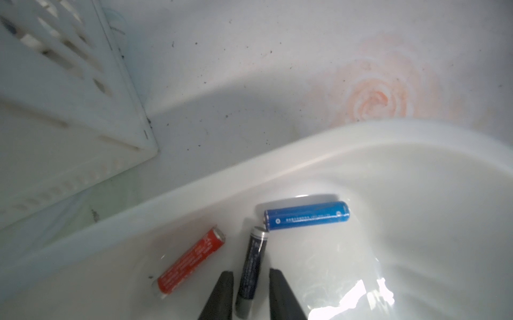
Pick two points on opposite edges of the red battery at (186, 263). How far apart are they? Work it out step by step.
True span ~ 4.4 cm
Opposite edges: (155, 293), (221, 232)
Span in the image = sqrt((221 - 155)**2 + (293 - 232)**2) = 90 px
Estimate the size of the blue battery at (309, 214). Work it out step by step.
True span ~ 4.3 cm
Opposite edges: (264, 220), (349, 210)
Span in the image = sqrt((349 - 264)**2 + (220 - 210)**2) = 86 px
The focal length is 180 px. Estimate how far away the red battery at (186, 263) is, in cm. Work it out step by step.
Distance from the camera = focal length * true span / span in the image = 180 * 4.4 / 90 = 8.8 cm
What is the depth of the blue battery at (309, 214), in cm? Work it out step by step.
Distance from the camera = focal length * true span / span in the image = 180 * 4.3 / 86 = 9.0 cm
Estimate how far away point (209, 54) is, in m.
0.103
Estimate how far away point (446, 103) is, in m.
0.102
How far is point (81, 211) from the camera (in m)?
0.099
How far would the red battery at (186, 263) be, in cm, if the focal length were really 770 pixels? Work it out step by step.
Distance from the camera = focal length * true span / span in the image = 770 * 4.4 / 90 = 37.6 cm
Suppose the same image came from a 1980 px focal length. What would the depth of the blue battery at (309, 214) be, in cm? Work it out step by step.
Distance from the camera = focal length * true span / span in the image = 1980 * 4.3 / 86 = 99.0 cm
